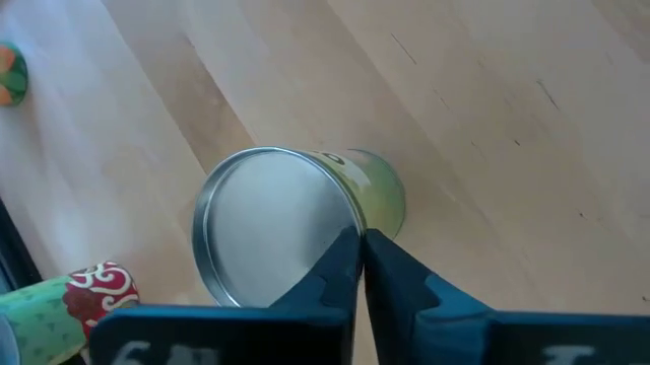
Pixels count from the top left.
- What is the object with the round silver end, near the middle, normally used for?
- Storing food or other goods
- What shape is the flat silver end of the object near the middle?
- Round, like a circle
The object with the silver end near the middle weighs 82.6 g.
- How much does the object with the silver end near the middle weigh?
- 82.6 g
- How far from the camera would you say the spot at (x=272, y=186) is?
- approx. 124 millimeters
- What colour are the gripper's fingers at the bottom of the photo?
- The gripper's fingers are black.
